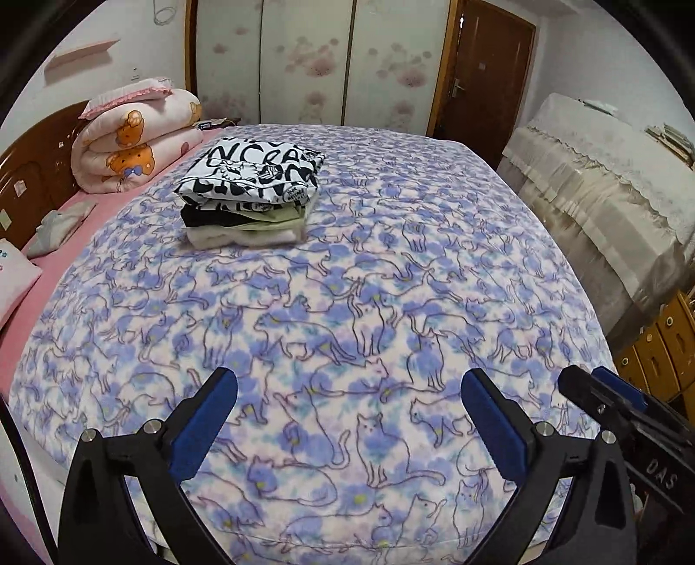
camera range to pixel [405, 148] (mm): 1112
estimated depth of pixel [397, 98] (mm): 1638
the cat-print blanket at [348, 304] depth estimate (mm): 456
